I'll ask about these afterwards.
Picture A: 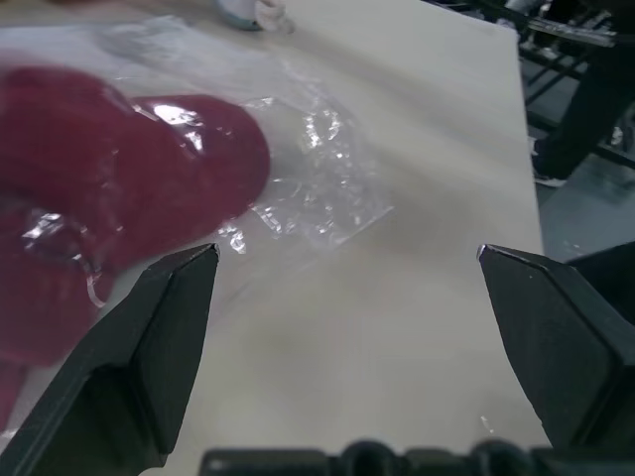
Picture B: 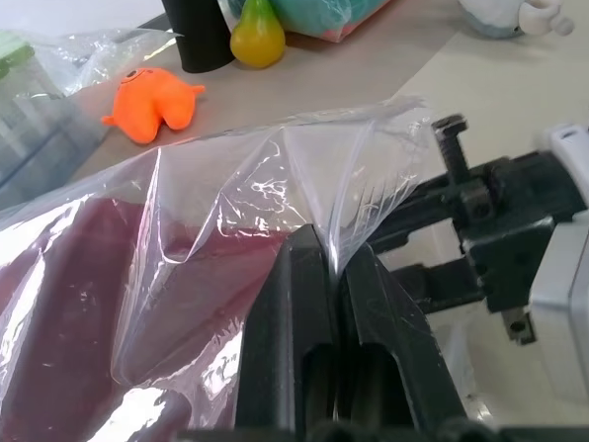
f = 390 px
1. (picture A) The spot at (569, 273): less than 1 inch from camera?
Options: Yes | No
No
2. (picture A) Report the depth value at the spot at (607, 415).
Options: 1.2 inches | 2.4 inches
2.4 inches
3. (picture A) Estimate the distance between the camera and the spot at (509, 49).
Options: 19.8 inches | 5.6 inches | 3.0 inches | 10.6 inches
19.8 inches
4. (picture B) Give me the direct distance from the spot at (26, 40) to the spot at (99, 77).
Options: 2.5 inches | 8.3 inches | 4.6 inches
2.5 inches
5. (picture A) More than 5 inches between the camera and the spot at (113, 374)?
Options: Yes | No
No
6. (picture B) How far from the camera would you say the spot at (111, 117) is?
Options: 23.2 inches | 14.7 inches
14.7 inches
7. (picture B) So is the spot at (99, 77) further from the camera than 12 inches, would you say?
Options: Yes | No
Yes
